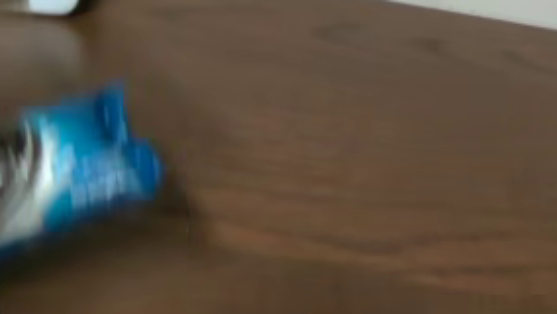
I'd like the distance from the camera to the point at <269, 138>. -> 40.4 centimetres
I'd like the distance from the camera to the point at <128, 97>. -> 41.9 centimetres
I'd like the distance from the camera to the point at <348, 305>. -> 30.8 centimetres
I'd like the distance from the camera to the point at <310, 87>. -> 45.6 centimetres
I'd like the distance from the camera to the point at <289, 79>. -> 46.2 centimetres
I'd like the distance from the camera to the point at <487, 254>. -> 34.6 centimetres
